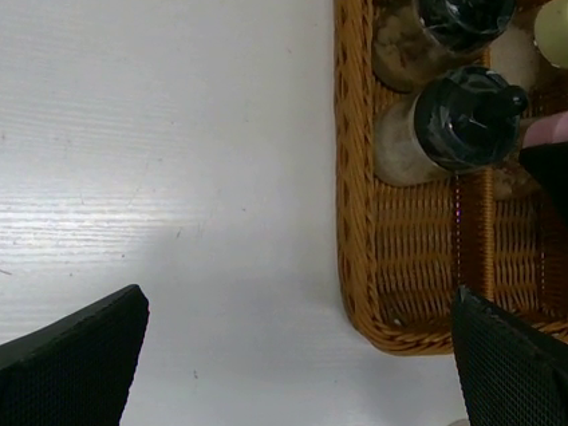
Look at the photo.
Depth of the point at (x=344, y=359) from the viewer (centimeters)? About 40.6 centimeters from the camera.
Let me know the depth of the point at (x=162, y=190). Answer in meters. Somewhere near 0.381 meters.
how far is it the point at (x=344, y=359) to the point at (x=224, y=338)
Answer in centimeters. They're about 9.6 centimeters apart.
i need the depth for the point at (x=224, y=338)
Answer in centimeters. 38.5 centimeters.
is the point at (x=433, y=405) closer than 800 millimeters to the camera Yes
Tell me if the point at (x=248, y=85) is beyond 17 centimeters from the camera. Yes
